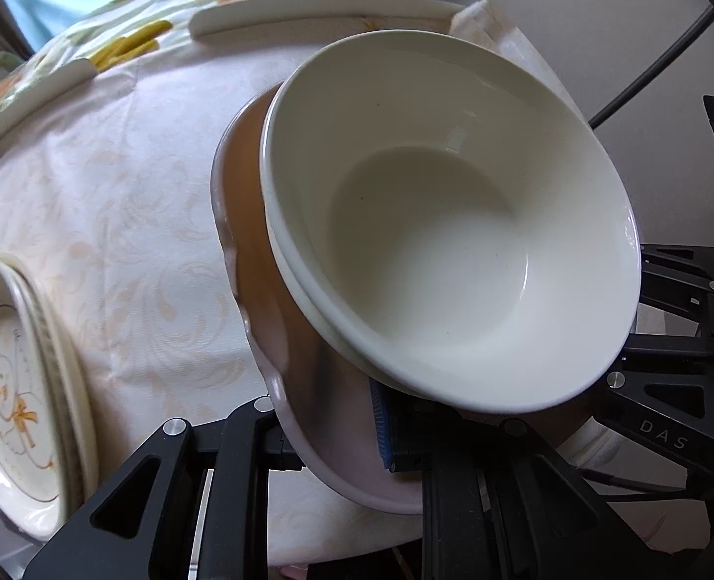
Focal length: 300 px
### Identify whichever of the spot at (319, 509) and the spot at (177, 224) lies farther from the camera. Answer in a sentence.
The spot at (177, 224), it's more distant.

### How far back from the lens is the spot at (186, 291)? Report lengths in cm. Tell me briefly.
Somewhere near 14.4 centimetres.

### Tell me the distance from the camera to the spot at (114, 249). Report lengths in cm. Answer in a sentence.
I'd say 14.0 centimetres.

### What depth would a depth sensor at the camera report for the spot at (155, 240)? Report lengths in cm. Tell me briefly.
Somewhere near 14.6 centimetres.

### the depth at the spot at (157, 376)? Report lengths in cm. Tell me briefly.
13.1 centimetres.

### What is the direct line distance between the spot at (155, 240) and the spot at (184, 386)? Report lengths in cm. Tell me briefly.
Best guess: 8.5 centimetres.

